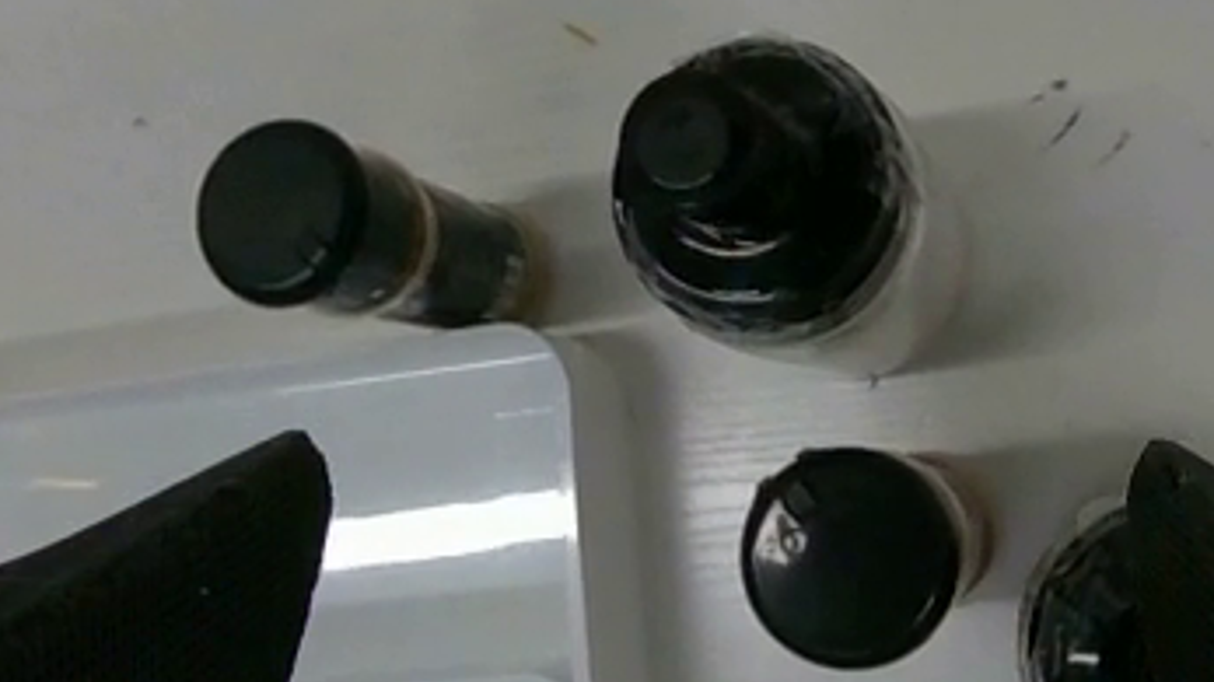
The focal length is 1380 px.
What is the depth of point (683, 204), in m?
0.237
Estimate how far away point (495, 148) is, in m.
0.397
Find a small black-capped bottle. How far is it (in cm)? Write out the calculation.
Location: (313, 222)
Opposite edges: (360, 310), (379, 154)
Apparent size = sqrt((379 - 360)**2 + (310 - 154)**2) = 157 px
Physical size ~ 3.5 cm
Distance = focal length * physical size / apparent size = 1380 * 3.5 / 157 = 30.8 cm
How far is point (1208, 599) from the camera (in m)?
0.119
